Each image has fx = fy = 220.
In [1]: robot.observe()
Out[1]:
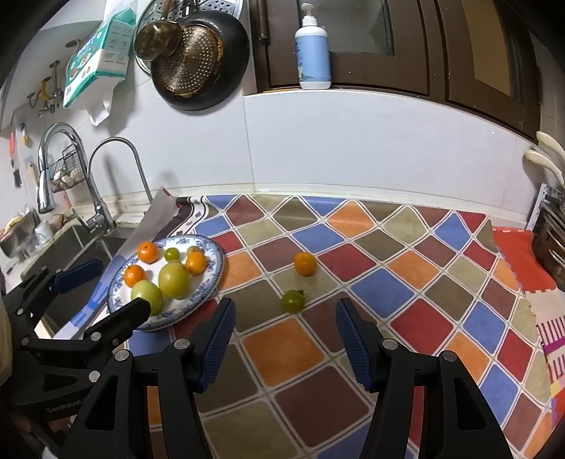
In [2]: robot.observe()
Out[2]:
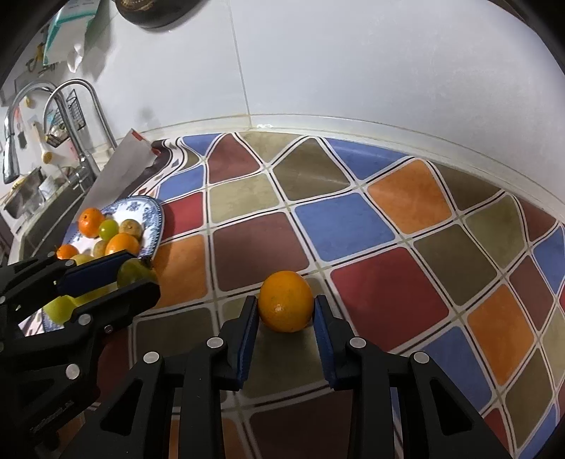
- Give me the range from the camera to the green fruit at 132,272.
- approximately 10.0 cm
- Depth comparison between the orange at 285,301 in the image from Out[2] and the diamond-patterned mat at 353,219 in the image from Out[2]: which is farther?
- the diamond-patterned mat
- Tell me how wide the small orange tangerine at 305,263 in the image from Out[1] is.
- approximately 3.2 cm
